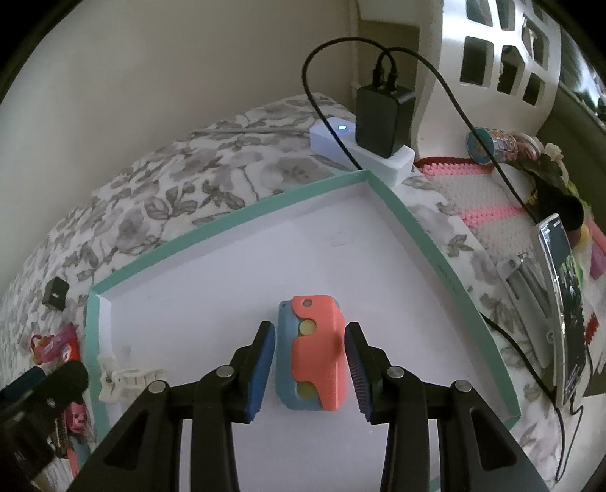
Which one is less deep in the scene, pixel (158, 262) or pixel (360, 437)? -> pixel (360, 437)
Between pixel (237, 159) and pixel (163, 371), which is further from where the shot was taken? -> pixel (237, 159)
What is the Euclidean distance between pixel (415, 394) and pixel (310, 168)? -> ~23.1 cm
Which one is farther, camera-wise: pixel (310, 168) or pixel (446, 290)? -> pixel (310, 168)
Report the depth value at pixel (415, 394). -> ~6.1 cm
